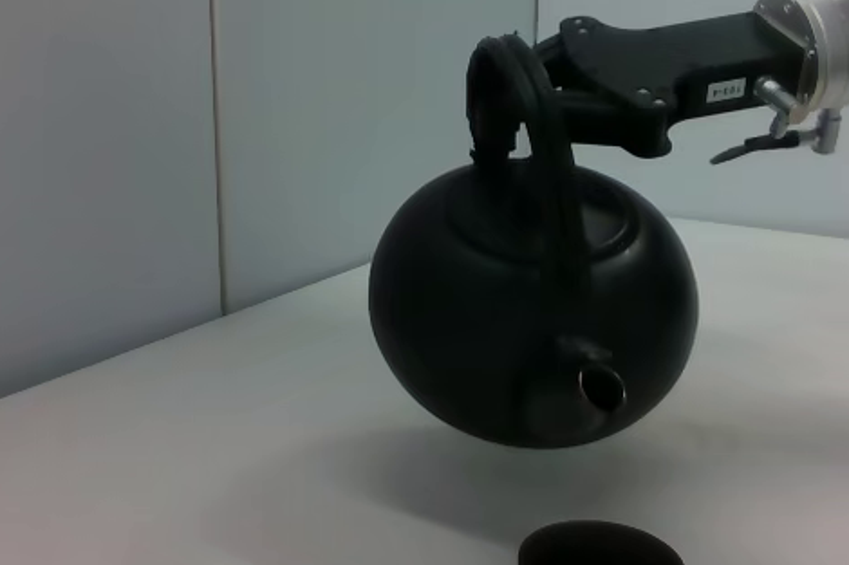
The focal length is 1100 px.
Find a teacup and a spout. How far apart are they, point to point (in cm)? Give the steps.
Teacup: pixel (600, 564), depth ≈ 37.6 cm
Spout: pixel (589, 379), depth ≈ 36.3 cm
Difference across the image ≈ 6.5 cm
Depth difference = 37.6 − 36.3 = 1.3 cm
Total distance = √(difference across the image² + depth difference²) = √(6.5² + 1.3²) = 6.6 cm
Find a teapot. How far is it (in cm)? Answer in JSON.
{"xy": [533, 311], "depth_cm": 37.6}
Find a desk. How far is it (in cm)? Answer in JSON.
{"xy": [150, 455], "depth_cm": 50.4}
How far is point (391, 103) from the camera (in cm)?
83.4
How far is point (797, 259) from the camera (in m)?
0.816
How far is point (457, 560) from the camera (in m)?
0.407
